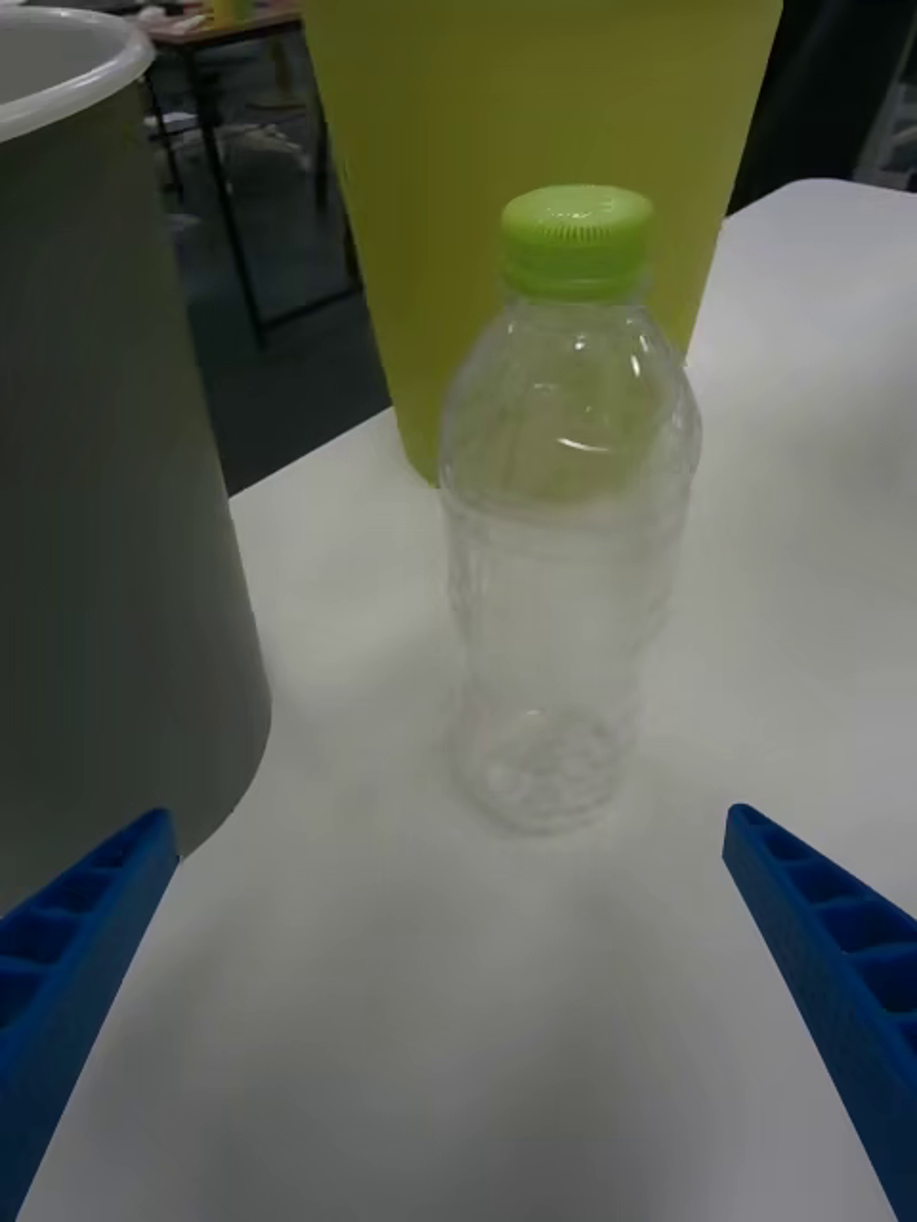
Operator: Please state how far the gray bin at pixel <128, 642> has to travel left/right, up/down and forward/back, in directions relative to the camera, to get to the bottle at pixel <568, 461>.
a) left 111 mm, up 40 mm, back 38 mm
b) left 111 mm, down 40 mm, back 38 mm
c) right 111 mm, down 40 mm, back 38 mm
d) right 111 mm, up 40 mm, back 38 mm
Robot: d) right 111 mm, up 40 mm, back 38 mm
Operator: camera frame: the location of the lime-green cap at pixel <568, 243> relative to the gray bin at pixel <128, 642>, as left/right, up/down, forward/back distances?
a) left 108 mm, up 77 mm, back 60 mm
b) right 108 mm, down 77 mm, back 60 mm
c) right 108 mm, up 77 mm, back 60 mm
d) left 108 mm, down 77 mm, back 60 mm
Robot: c) right 108 mm, up 77 mm, back 60 mm
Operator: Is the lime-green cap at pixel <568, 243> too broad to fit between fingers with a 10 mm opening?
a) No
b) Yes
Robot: b) Yes
